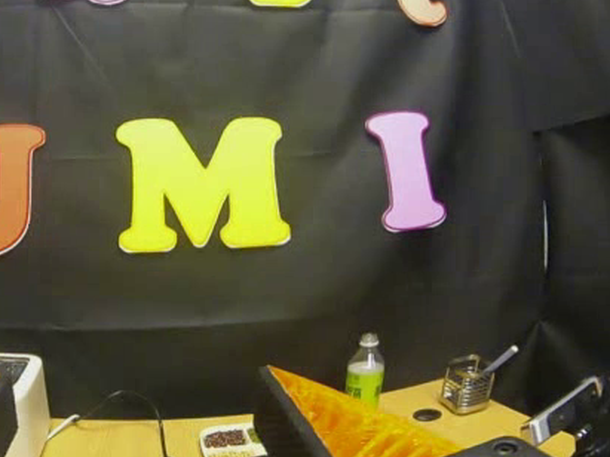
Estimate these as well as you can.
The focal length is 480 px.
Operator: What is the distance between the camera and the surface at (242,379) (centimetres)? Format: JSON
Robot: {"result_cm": 91.4}
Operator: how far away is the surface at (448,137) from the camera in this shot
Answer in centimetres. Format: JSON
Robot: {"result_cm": 105.3}
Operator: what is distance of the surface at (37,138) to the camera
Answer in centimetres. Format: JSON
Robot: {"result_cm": 76.8}
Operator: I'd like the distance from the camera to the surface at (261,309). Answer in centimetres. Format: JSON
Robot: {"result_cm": 92.6}
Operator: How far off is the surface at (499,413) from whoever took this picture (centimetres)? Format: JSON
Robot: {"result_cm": 74.3}
